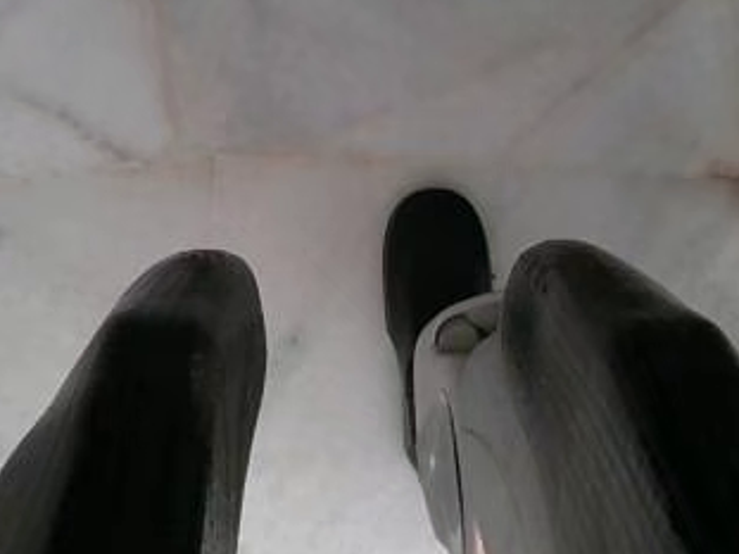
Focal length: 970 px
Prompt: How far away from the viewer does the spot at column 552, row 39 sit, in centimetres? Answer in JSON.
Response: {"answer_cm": 64.2}

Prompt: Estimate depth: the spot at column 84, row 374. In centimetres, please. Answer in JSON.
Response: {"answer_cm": 7.5}

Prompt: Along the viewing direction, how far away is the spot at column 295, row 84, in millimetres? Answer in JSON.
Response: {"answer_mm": 643}

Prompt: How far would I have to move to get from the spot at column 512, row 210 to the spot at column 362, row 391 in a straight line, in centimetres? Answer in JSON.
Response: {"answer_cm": 15.7}

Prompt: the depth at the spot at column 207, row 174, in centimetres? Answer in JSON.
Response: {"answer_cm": 64.9}

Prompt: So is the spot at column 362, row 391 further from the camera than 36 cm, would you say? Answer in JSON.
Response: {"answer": true}

